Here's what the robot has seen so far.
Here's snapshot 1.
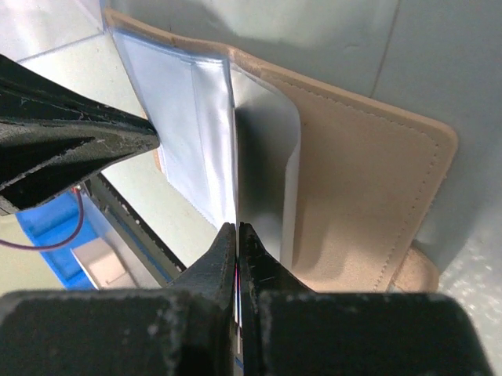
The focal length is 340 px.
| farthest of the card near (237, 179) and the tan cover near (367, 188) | the card |
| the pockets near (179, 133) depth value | 165 millimeters |
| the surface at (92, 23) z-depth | 191 millimeters |
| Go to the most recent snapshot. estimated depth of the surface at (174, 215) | 263 millimeters |
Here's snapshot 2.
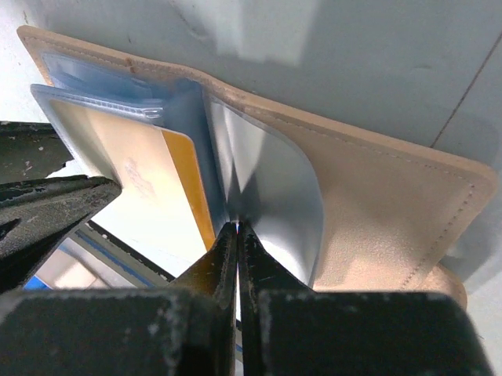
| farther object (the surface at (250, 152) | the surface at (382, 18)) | the surface at (250, 152) |
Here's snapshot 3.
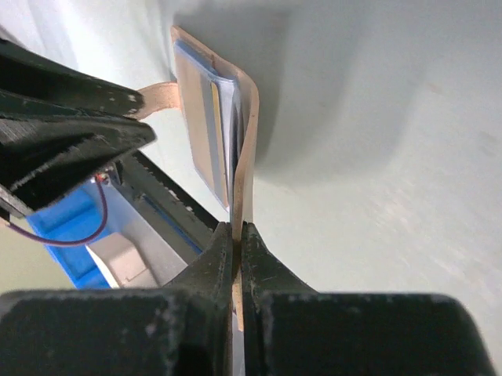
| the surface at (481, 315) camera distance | 159 millimeters |
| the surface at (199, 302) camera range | 39 millimeters |
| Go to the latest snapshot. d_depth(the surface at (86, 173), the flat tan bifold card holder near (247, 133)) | 28 millimeters |
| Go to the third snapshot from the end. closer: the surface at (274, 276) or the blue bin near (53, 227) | the surface at (274, 276) |
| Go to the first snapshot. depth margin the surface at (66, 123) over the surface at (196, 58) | 21 millimeters |
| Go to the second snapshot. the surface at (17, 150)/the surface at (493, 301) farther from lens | the surface at (17, 150) |
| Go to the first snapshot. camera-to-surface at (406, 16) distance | 72 millimeters |
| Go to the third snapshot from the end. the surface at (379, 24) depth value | 77 millimeters |
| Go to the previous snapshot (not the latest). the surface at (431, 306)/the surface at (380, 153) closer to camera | the surface at (431, 306) |
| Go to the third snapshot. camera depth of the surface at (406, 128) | 138 millimeters |
